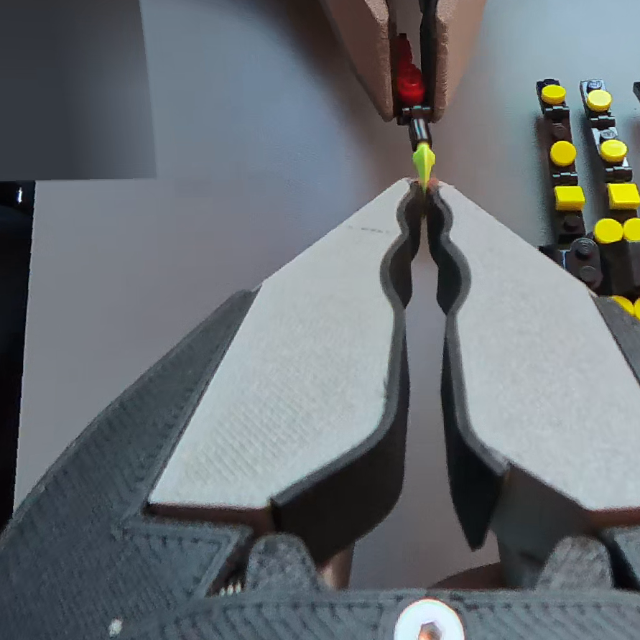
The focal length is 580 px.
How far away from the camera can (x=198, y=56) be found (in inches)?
9.67

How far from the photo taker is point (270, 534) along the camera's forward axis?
69 mm

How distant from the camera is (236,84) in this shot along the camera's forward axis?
235 millimetres

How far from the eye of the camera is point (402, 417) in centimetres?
8.1

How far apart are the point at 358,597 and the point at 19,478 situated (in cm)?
16.6

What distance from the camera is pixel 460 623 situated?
0.054 metres

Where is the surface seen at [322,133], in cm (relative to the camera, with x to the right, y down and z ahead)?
(0.3, -7.1, 21.4)

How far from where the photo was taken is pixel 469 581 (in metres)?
0.150

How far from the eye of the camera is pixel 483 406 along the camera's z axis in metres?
0.076

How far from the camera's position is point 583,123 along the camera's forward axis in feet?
0.609

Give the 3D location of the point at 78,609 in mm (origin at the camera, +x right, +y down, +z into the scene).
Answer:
(-22, 27, 65)

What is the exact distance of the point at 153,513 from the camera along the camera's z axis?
7.2cm

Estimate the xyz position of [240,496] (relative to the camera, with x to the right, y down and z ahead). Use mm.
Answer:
(-8, 19, 71)
